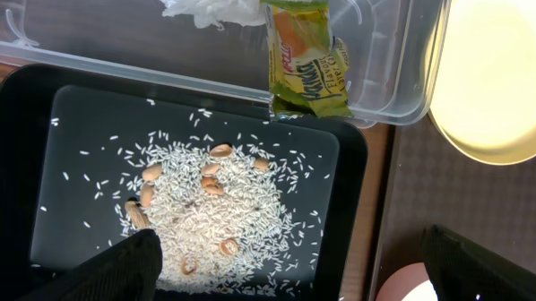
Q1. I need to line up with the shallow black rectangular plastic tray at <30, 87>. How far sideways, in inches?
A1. 7.4 in left or so.

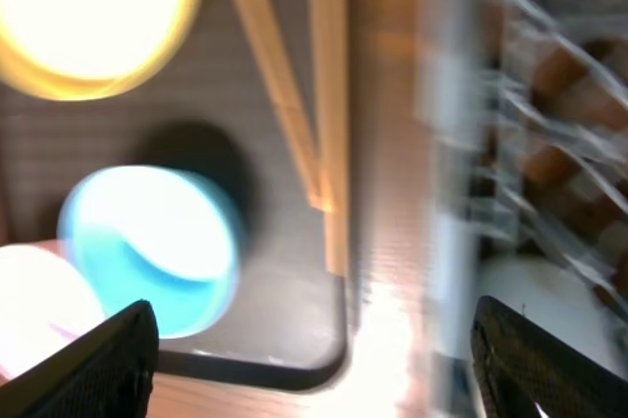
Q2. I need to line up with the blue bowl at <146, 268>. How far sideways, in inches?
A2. 4.8 in left or so.

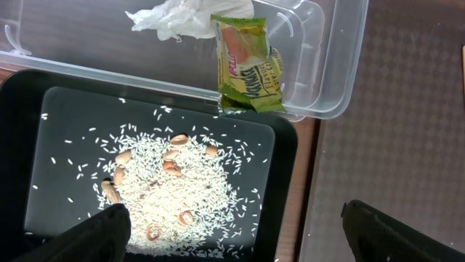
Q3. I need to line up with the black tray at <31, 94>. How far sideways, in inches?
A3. 7.5 in left or so.

